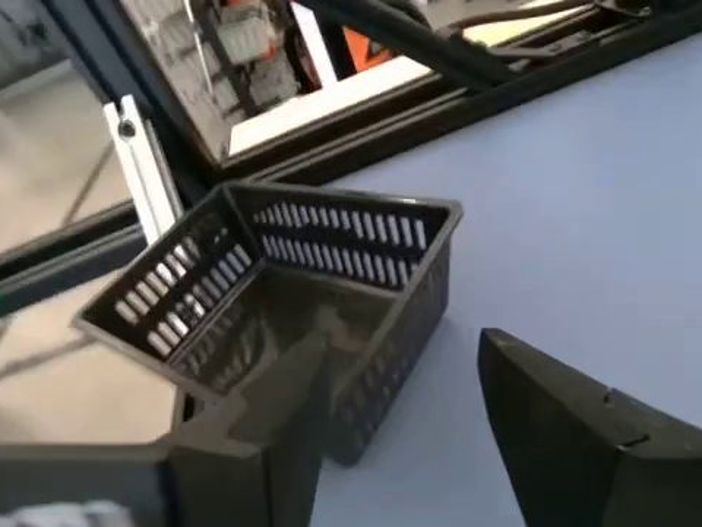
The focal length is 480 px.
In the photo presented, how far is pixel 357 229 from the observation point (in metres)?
0.23

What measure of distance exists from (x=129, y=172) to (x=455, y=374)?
0.22 metres

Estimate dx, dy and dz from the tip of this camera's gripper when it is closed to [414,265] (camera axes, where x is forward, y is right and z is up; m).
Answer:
(0.117, 0.018, 0.018)

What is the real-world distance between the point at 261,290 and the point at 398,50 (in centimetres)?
17.4

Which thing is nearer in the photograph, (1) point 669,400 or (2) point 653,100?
(1) point 669,400

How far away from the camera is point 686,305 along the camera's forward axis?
179mm

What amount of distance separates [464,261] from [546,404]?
0.17 meters

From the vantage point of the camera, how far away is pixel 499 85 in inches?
12.92

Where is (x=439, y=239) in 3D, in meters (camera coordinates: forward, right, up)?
(0.185, 0.035, 0.009)

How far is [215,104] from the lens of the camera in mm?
2257

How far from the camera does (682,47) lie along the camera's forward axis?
31.6 centimetres

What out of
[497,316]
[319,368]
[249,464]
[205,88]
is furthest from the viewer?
[205,88]

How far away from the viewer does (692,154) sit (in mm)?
239

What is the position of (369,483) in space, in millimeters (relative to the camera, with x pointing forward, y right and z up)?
(173, 7, -81)

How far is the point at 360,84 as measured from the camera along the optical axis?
1.471ft

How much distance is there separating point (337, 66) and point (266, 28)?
1.790 ft

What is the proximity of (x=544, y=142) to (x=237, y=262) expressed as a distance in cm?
20.3

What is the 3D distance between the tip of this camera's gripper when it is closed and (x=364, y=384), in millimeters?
56

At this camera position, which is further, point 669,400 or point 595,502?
point 669,400

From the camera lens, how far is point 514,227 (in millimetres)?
246

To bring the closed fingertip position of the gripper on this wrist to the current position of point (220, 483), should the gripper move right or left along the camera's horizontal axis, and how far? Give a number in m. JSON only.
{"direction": "left", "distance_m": 0.025}

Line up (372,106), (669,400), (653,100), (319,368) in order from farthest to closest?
(372,106) → (653,100) → (669,400) → (319,368)

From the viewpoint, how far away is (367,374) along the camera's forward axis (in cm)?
15.9

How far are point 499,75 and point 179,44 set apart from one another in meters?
2.11

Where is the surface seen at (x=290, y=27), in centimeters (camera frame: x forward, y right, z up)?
(238.7, -30.5, 119.4)

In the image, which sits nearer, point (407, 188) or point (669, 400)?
point (669, 400)

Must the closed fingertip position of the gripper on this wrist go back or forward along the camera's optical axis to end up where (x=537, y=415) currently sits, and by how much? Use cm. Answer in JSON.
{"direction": "back", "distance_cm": 3.2}
